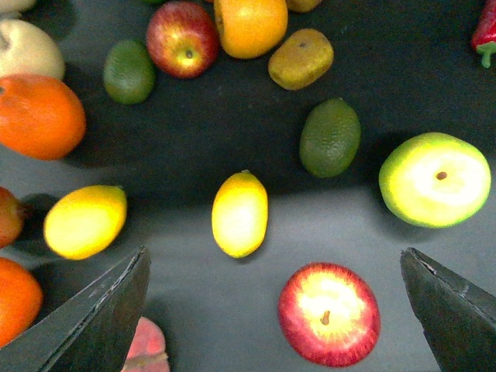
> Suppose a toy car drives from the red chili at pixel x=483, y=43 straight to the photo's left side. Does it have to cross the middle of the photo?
yes
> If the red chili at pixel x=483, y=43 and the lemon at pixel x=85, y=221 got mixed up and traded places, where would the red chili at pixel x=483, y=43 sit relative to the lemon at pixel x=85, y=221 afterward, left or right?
left
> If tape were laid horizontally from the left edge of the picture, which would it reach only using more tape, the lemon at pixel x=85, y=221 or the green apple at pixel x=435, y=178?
the green apple
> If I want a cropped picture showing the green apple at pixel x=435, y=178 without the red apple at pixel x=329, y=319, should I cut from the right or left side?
left
